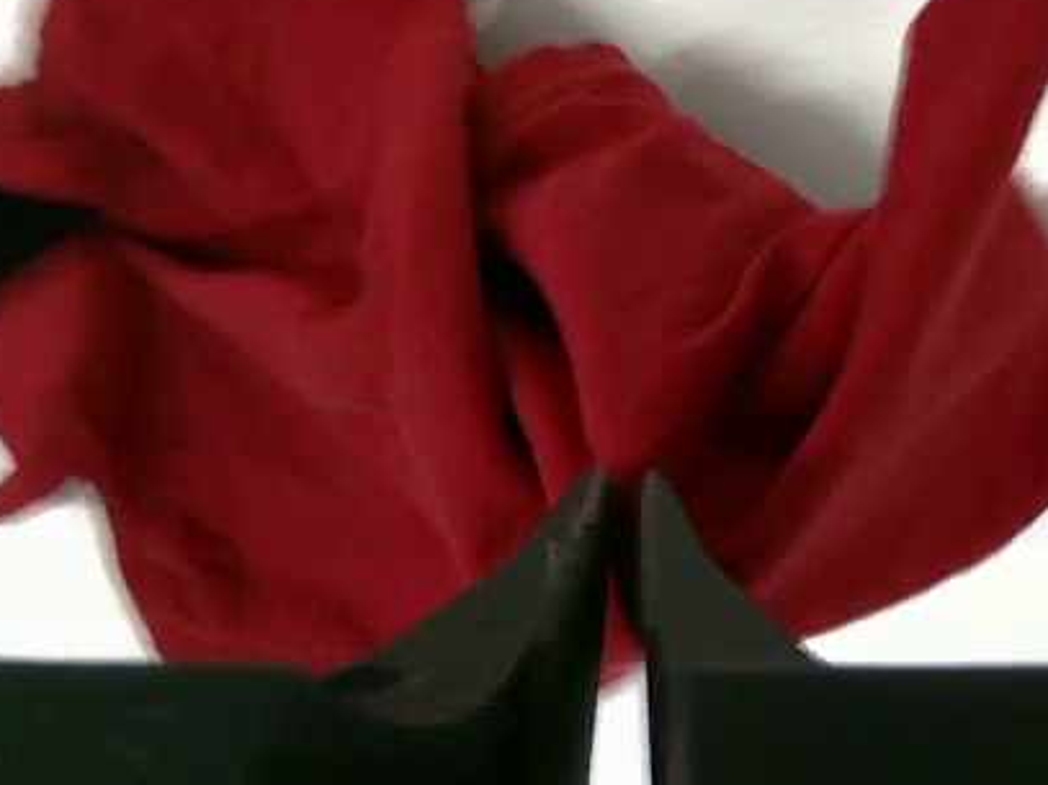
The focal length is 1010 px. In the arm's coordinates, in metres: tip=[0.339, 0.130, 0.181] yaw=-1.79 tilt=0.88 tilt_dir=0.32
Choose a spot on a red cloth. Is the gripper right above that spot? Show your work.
Red cloth: pixel (724, 341)
Going straight down, the gripper lands at: (776, 433)
Gap right in the picture ~ -0.010 m
Gap up in the picture ~ 0.017 m
Picture right, in the arm's axes = (cos(yaw), sin(yaw)) = (cos(-1.79), sin(-1.79)) = (-0.217, -0.976)
Picture up, in the arm's axes = (-sin(yaw), cos(yaw)) = (0.976, -0.217)
Move = gap right * picture right + gap up * picture up = -0.010 * (-0.217, -0.976) + 0.017 * (0.976, -0.217) = (0.019, 0.006) m
Target = tip + move = (0.339, 0.130) + (0.019, 0.006) = (0.358, 0.136) m
Length of the move = sqrt(0.019**2 + 0.006**2) = 0.01992 m
Lined up (within 0.02 m)? 0.01992 < 0.02, so yes
